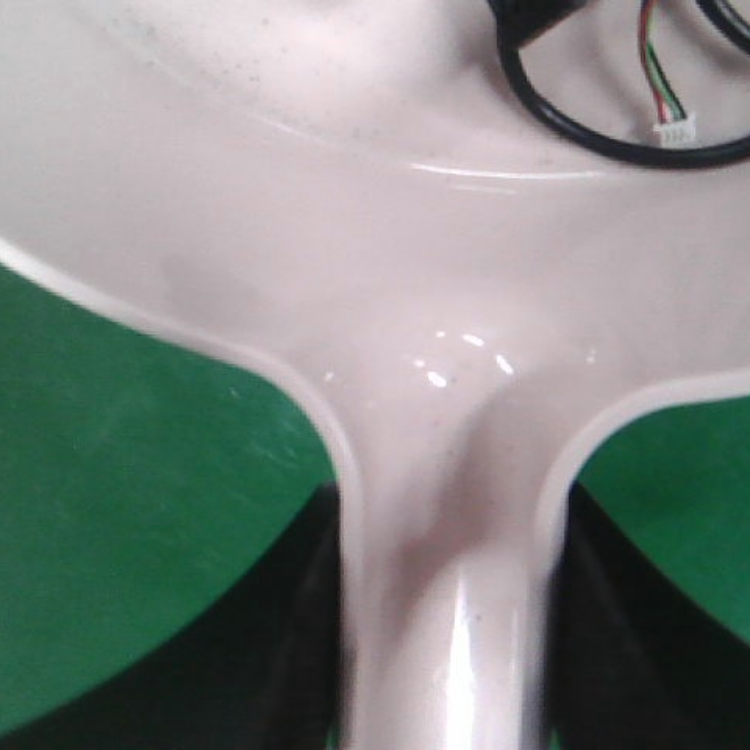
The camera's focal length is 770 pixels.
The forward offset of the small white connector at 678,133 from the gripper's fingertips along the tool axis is 4.8 centimetres.
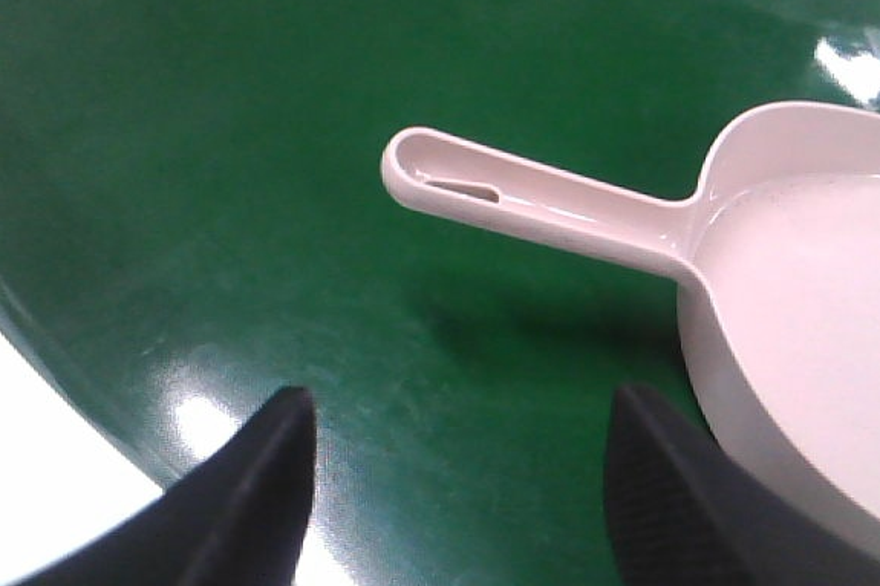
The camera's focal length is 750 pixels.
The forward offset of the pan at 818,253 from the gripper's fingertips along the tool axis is 23.7 centimetres.
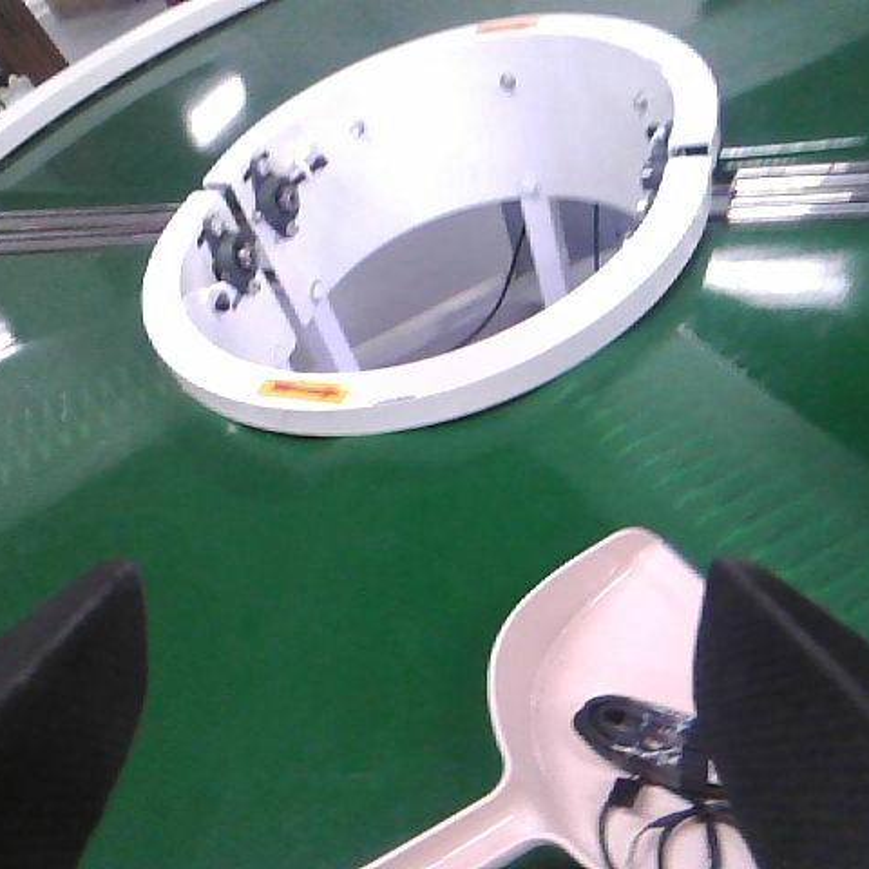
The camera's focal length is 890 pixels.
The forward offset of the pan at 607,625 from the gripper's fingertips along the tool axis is 34.5 centimetres.
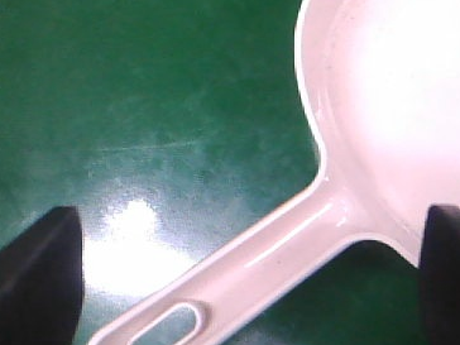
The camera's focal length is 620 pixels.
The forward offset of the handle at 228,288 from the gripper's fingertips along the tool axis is 10.4 centimetres.
